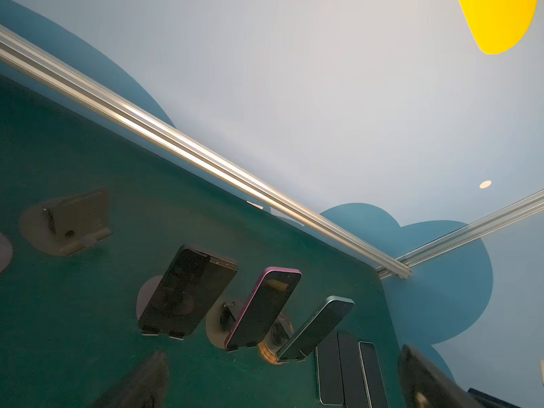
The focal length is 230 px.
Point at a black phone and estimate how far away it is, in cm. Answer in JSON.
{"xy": [188, 289], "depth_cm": 27.1}
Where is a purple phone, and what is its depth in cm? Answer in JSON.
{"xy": [262, 306], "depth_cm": 32.8}
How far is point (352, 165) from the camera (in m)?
0.52
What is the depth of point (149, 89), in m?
0.38
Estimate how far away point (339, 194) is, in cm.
58.5
